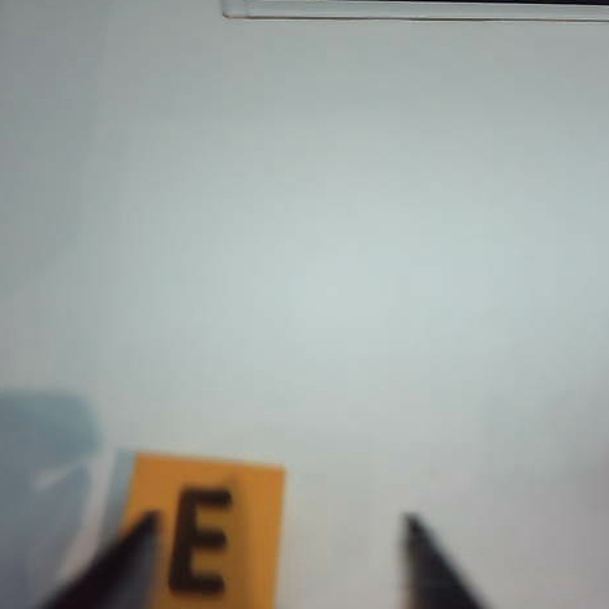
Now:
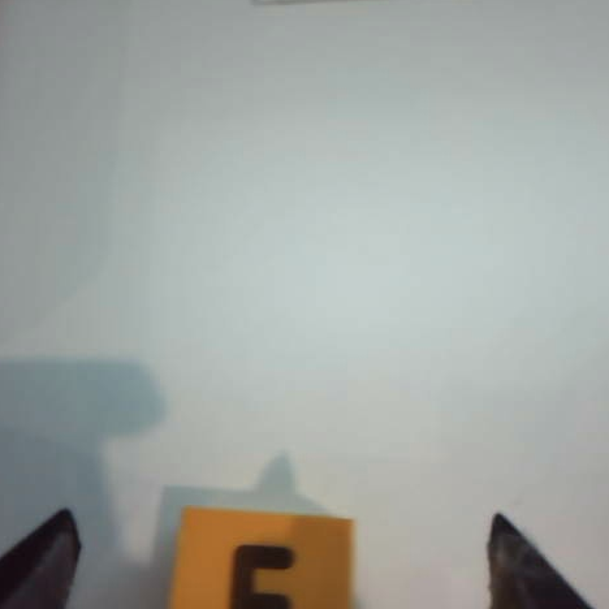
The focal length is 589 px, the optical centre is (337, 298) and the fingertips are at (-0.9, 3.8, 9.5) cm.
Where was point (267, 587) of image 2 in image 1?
[207, 525]
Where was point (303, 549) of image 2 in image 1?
[240, 494]
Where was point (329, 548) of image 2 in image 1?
[263, 494]
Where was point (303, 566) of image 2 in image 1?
[240, 509]
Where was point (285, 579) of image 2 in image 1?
[223, 519]
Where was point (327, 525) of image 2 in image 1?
[262, 474]
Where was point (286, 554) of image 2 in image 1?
[225, 498]
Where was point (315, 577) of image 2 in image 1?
[249, 518]
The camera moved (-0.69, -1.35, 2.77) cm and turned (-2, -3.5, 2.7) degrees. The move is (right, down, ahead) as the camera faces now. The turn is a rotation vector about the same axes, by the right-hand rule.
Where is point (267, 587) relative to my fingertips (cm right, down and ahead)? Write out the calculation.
In image 1: (207, 525)
Lens distortion: small
With the camera's turn undone = (207, 525) rotated by (2, 3.5, -2.7) degrees = (256, 504)
Disparity in y = 504 - 587 = -83 px
Pixels from centre = 504 - 298 = 206 px
Depth = (focal length · move down - pixels from centre · move ahead) / disparity = (589 · (-1.35) - 206 · 2.77) / (-83) = (-795.15 - 570.62) / (-83) = -1365.77 / (-83) = 16.5 cm
Right of the camera = (x - centre x) · depth / focal length = (267 - 337) · 16.5 / 589 = -2.0 cm
Down from the camera = (y - centre y) · depth / focal length = (587 - 298) · 16.5 / 589 = 8.1 cm
Offset = (right, down, depth) - fingertips = (-2.0, 8.1, 16.5) - (-0.9, 3.8, 9.5) = (-1.1, 4.3, 7.0) cm
Is that point where the fingertips would close? no
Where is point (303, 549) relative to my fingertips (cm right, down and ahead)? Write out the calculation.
In image 1: (240, 494)
Lens distortion: small
With the camera's turn undone = (240, 494) rotated by (2, 3.5, -2.7) degrees = (286, 473)
Disparity in y = 473 - 549 = -76 px
Pixels from centre = 473 - 298 = 175 px
Depth = (focal length · move down - pixels from centre · move ahead) / disparity = (589 · (-1.35) - 175 · 2.77) / (-76) = (-795.15 - 484.75) / (-76) = -1279.9 / (-76) = 16.8 cm
Right of the camera = (x - centre x) · depth / focal length = (303 - 337) · 16.8 / 589 = -1.0 cm
Down from the camera = (y - centre y) · depth / focal length = (549 - 298) · 16.8 / 589 = 7.2 cm
Offset = (right, down, depth) - fingertips = (-1.0, 7.2, 16.8) - (-0.9, 3.8, 9.5) = (-0.1, 3.4, 7.3) cm
Is that point where the fingertips would close? no
